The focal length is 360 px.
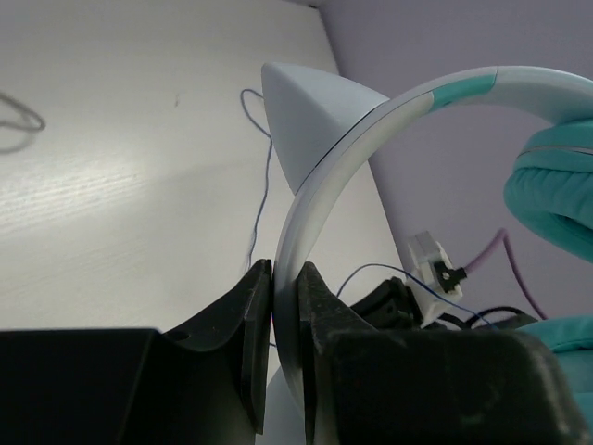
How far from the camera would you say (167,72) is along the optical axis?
46.8 cm

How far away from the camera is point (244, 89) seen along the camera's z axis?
0.57m

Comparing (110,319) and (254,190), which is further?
(254,190)

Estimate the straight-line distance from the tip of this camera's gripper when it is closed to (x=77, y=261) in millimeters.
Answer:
292

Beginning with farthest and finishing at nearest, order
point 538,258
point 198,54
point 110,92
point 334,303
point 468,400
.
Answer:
point 538,258
point 198,54
point 110,92
point 334,303
point 468,400

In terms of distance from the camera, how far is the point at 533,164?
0.455ft

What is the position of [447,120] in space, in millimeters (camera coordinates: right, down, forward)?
(302, -218, 731)

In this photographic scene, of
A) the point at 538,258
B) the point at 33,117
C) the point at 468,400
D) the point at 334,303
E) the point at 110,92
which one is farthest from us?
the point at 538,258

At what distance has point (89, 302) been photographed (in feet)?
1.16

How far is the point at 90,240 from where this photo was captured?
36.3 centimetres

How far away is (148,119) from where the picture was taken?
17.20 inches

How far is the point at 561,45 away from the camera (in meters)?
0.60

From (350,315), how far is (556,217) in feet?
0.36

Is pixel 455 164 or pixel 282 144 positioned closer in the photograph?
pixel 282 144

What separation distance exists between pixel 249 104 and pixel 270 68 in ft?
1.50

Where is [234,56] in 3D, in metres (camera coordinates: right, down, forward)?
(-0.101, -0.270, 0.568)

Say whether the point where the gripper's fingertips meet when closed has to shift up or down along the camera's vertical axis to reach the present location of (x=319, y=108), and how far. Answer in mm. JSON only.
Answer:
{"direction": "up", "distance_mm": 59}

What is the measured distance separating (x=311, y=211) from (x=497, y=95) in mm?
78

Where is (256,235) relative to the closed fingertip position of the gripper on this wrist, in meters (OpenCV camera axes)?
(-0.057, -0.004, 0.385)

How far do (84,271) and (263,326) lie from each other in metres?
0.32

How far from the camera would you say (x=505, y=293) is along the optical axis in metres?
0.75

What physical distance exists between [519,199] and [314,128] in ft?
0.30

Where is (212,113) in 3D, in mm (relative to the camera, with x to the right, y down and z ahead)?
(-123, -162, 514)

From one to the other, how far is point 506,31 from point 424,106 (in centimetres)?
67.3

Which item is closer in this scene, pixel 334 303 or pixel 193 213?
pixel 334 303

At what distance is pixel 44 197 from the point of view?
0.34 metres

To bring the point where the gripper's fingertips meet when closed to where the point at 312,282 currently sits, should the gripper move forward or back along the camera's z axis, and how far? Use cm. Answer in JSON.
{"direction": "back", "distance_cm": 3.4}
